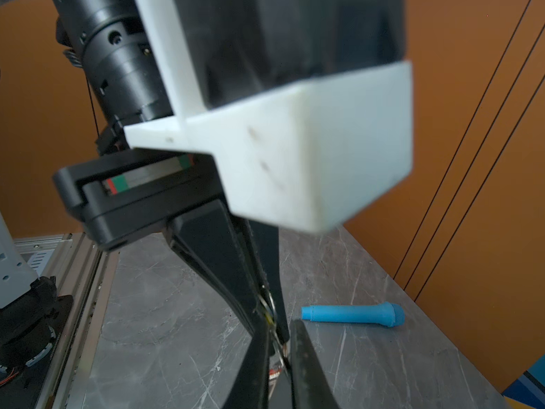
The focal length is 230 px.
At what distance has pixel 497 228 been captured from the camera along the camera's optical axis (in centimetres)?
43.6

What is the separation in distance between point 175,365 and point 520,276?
0.631m

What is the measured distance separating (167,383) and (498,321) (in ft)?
2.020

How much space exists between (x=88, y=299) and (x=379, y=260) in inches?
29.28

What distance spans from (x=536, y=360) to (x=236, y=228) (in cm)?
61.0

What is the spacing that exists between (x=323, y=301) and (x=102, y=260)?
0.560 meters

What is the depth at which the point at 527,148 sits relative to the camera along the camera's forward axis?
388 millimetres

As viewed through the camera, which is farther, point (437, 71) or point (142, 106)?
point (437, 71)

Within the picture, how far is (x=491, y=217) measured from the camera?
0.444 meters

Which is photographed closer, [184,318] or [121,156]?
[121,156]

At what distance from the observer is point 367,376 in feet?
1.469

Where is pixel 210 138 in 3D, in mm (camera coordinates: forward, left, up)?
(45, 12, 12)

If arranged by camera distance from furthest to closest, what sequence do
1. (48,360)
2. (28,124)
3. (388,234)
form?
(388,234)
(28,124)
(48,360)

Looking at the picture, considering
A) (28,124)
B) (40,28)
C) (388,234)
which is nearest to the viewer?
(40,28)

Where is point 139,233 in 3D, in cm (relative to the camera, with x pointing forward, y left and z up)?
(8.8, 4.9, -1.0)

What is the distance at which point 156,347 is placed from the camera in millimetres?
445

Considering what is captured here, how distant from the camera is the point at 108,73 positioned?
0.342 feet

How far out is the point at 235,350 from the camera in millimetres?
457

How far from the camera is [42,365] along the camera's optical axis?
39.9 cm

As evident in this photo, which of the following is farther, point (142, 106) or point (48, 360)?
point (48, 360)

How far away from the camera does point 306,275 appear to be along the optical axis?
2.087 feet

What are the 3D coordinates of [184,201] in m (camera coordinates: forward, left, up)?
(0.090, 0.033, 0.001)

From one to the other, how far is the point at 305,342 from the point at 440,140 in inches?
23.78
